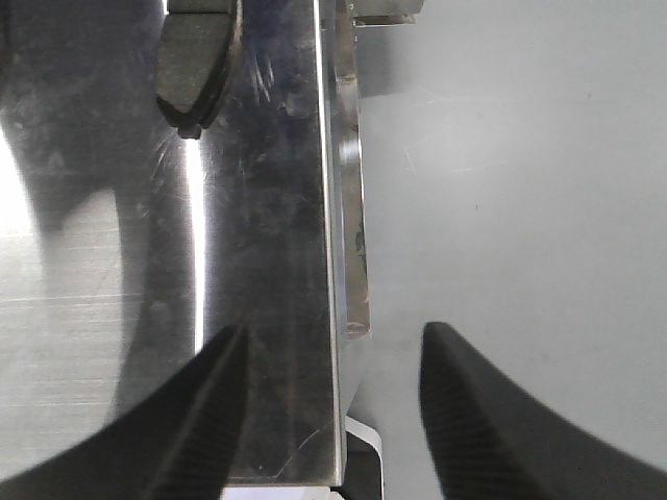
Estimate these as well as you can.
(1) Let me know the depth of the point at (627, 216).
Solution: 0.915 meters
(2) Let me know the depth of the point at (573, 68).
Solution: 0.959 meters
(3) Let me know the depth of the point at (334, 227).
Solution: 0.266 meters
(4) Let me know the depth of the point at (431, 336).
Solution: 0.111 meters
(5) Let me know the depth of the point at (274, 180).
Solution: 0.266 meters
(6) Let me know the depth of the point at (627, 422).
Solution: 0.957 meters
